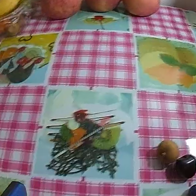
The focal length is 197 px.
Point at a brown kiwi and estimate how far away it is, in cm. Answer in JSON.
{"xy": [167, 151], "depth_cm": 20.7}
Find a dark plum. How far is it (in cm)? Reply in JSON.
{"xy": [186, 166], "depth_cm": 20.3}
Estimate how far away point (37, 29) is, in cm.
32.7
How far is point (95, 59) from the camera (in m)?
0.29
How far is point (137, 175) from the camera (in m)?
0.22
